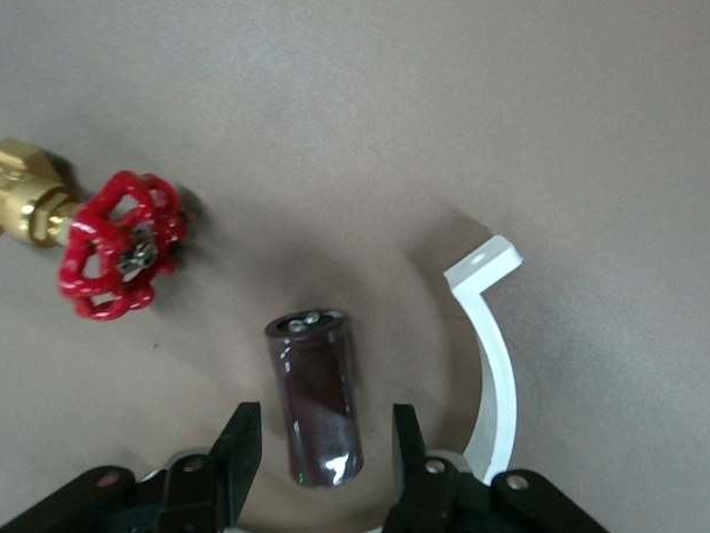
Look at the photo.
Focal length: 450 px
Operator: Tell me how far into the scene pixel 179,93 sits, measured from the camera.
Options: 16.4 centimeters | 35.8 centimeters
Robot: 16.4 centimeters
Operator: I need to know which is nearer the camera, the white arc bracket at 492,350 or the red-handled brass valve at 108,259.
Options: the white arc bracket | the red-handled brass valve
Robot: the red-handled brass valve
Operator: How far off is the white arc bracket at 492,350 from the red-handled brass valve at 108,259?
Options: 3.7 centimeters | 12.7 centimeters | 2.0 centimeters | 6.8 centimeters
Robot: 12.7 centimeters
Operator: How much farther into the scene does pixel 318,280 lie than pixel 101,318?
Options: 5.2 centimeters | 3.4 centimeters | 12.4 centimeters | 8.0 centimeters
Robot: 3.4 centimeters
